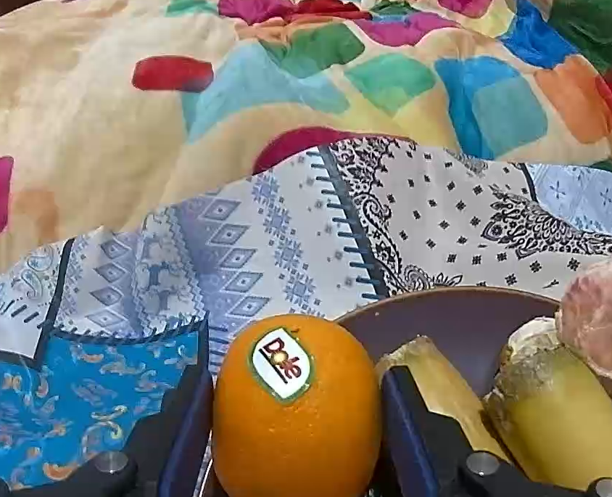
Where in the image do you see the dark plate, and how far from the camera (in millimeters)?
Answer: (x=451, y=305), 178 mm
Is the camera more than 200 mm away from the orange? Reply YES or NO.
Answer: NO
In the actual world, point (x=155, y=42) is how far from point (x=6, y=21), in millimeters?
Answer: 317 mm
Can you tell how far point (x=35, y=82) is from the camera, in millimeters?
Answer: 427 mm
